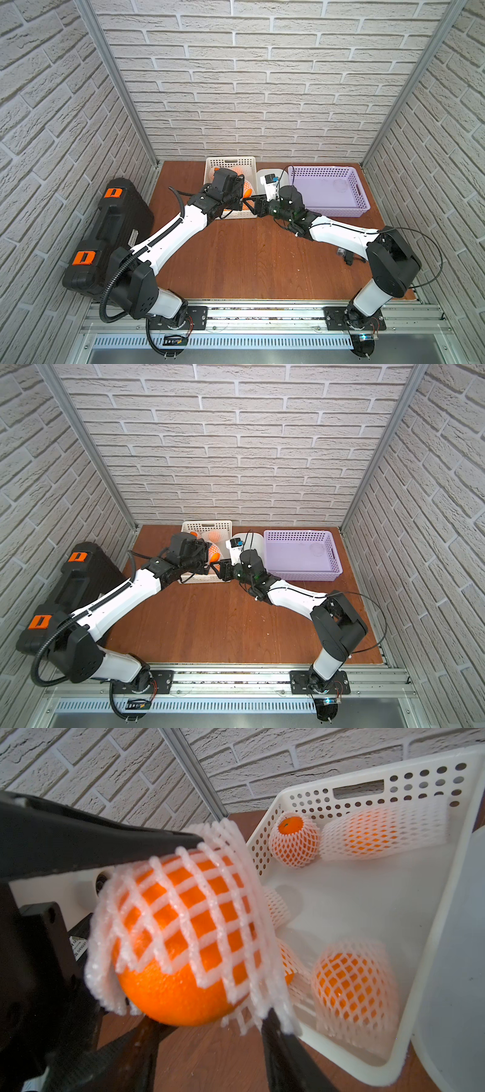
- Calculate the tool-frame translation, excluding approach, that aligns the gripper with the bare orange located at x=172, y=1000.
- Left by 0.014 m, up by 0.029 m
